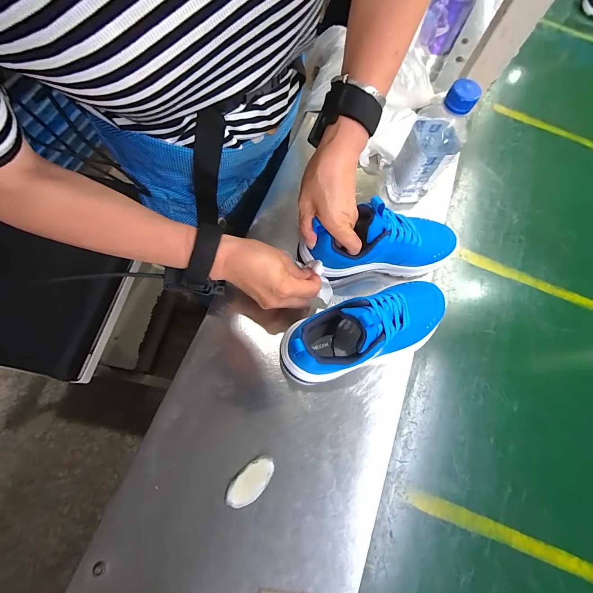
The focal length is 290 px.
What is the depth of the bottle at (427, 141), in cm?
39.7
